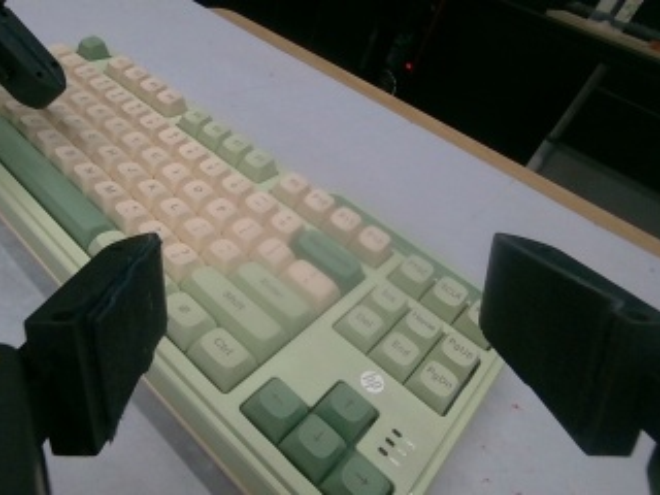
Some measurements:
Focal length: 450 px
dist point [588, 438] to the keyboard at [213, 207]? 19.0 cm
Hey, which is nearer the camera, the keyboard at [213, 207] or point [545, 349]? Point [545, 349]
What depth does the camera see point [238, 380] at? 16.7 cm
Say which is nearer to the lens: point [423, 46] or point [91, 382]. Point [91, 382]
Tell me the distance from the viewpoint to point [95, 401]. 6.4 cm
